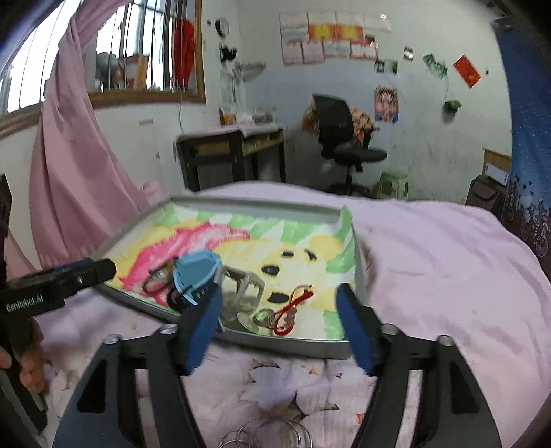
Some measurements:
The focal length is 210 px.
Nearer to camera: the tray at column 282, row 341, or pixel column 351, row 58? I'd say the tray at column 282, row 341.
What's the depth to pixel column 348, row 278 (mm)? 235 millimetres from the camera.
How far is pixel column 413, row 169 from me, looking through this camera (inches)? Approximately 70.9 inches.
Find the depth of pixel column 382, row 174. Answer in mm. I'd say 1771 millimetres.
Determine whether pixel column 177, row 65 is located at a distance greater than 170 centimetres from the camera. Nope.
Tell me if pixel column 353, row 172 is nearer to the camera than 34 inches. Nope.
